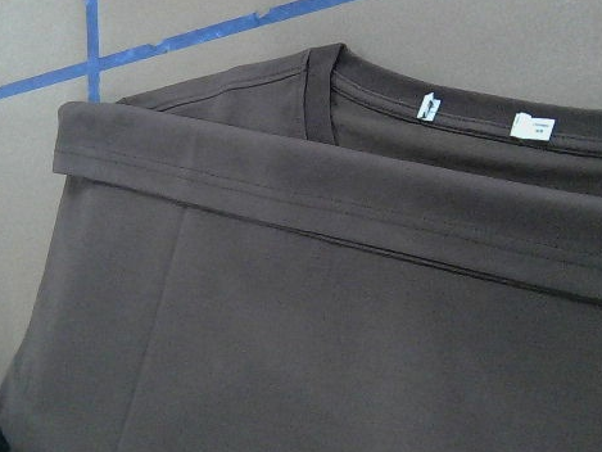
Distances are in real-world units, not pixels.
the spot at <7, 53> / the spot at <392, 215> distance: 32 centimeters
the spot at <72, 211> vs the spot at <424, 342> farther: the spot at <72, 211>
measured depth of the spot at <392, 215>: 32 centimeters
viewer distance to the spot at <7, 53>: 45 centimeters
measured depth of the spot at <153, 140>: 38 centimeters
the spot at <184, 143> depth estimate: 37 centimeters
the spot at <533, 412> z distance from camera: 29 centimeters
